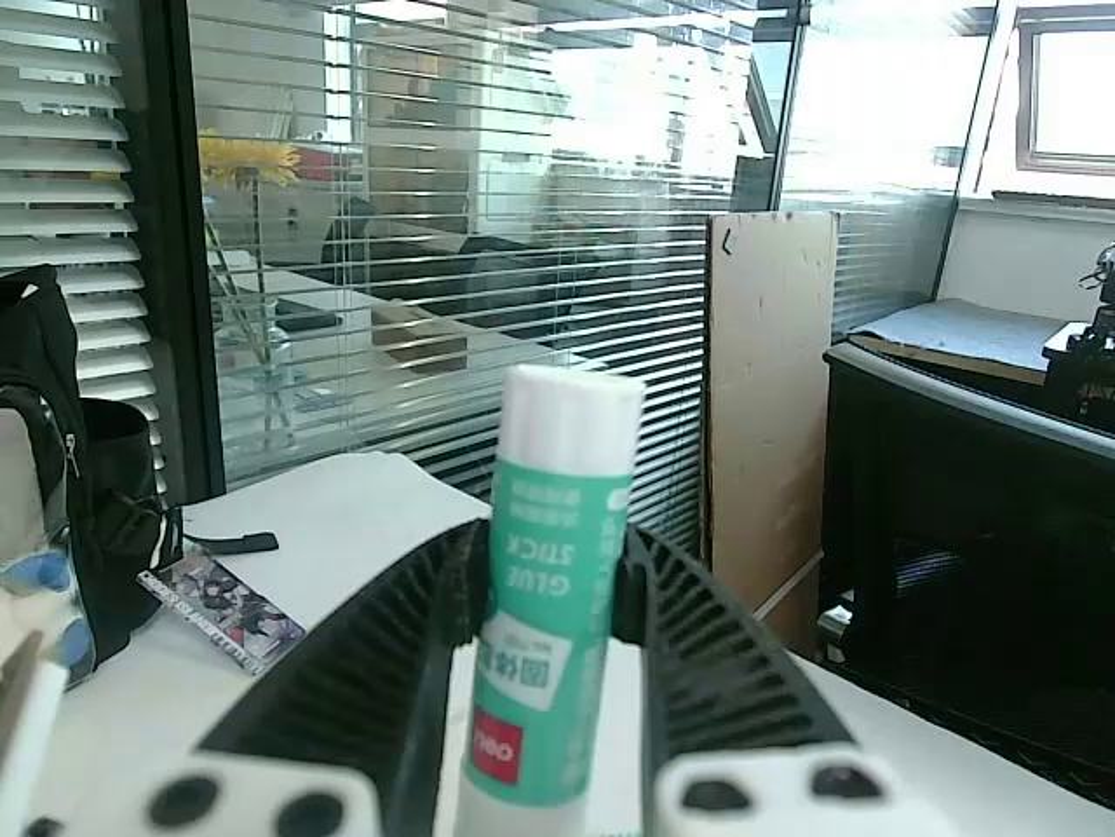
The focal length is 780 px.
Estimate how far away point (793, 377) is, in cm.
129.9
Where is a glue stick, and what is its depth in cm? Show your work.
Location: (549, 595)
Endpoints: (489, 599), (610, 613)
Apparent size = √((610 - 489)² + (613 - 599)²) = 122 px
True size ≈ 2.0 cm
Depth = focal length · true size / apparent size = 780 · 2.0 / 122 = 12.8 cm
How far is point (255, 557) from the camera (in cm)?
57.9
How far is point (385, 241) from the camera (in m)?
0.80
